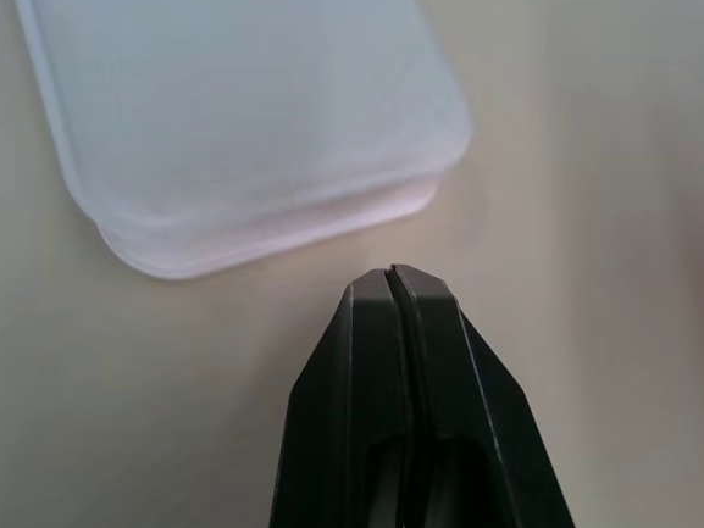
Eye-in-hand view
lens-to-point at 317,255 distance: 0.11 m.
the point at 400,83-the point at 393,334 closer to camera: The point at 393,334.
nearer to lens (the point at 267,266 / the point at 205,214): The point at 205,214.
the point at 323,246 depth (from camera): 0.11 m.
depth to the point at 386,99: 0.10 m.
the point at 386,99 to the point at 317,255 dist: 0.04 m.
